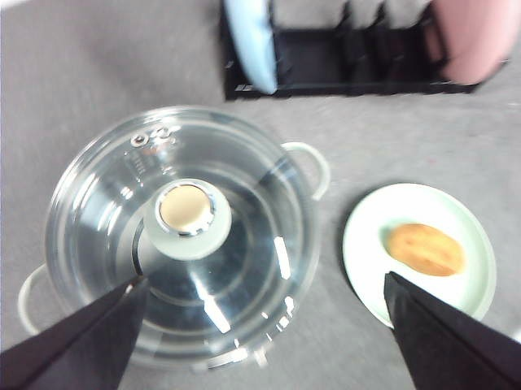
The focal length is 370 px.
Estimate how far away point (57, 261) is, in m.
0.321
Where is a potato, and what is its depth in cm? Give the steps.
Location: (418, 245)
Edge pixels: (416, 269), (437, 229)
Apparent size = √((437 − 416)² + (269 − 229)²) = 45 px
Actual size ≈ 5.8 cm
Depth = focal length × actual size ÷ apparent size = 370 × 5.8 ÷ 45 = 47.7 cm
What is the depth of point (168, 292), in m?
0.415
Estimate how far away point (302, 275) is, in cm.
34.2
